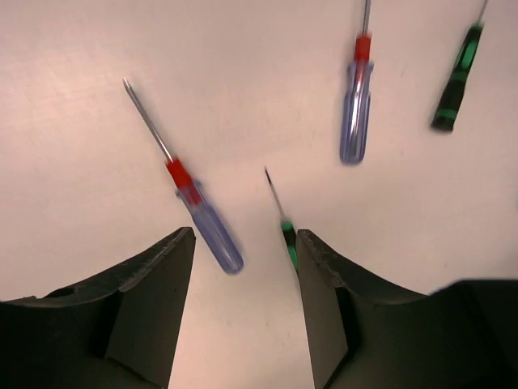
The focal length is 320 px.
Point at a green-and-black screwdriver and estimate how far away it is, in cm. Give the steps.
Pixel: (445, 117)
Opposite edges: (441, 129), (475, 22)
Size in pixels = √((475 - 441)² + (129 - 22)²) = 112 px
True size ≈ 10.2 cm
Distance = focal length · true size / size in pixels = 320 · 10.2 / 112 = 29.1 cm
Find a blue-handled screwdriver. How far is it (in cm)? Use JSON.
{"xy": [357, 101], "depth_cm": 25.3}
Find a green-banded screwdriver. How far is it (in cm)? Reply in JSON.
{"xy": [286, 226], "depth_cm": 26.7}
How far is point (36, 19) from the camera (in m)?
0.21
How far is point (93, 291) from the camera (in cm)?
7.4
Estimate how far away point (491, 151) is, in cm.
31.0
